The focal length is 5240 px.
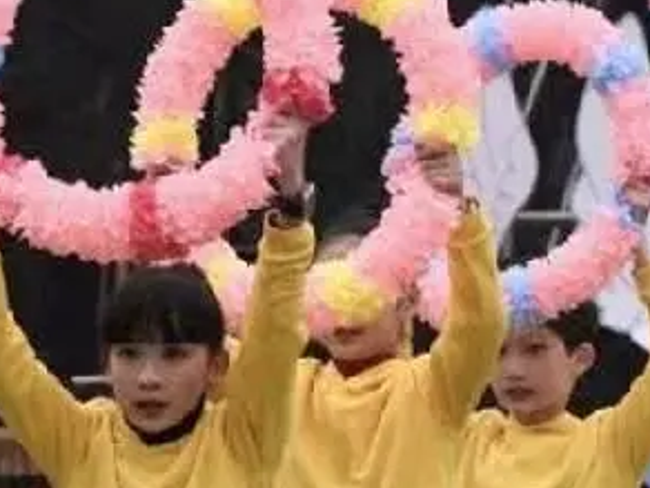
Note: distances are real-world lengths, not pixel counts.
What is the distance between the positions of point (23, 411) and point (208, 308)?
440 mm

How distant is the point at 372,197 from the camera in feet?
107

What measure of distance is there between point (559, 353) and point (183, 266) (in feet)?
11.8

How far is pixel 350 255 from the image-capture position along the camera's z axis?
12.7m

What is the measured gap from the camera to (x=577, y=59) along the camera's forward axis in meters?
14.8

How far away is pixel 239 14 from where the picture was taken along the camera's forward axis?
1340 cm

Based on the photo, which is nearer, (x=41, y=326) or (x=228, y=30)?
(x=228, y=30)

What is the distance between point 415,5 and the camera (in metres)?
12.9

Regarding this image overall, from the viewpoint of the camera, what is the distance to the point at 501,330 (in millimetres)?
12386

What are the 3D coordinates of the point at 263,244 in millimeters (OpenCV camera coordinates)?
(-120, 0, 10299)

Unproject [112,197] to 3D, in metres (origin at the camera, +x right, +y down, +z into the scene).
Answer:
(-0.45, -0.10, 11.13)

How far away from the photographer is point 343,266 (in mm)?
12612

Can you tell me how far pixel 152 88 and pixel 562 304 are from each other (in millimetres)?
1570

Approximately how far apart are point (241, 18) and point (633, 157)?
3.92ft

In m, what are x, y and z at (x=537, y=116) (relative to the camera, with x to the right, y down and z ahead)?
(1.17, -0.70, 28.70)

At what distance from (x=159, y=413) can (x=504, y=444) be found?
12.1 ft

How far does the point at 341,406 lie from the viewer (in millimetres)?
12825

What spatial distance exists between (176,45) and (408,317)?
2.97ft

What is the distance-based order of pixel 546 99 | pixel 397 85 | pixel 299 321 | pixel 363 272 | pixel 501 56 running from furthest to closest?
pixel 397 85
pixel 546 99
pixel 501 56
pixel 363 272
pixel 299 321

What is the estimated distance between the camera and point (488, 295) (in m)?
12.2

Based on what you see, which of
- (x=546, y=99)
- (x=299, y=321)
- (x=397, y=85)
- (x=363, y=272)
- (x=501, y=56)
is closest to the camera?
(x=299, y=321)

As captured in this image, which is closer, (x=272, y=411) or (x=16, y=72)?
(x=272, y=411)
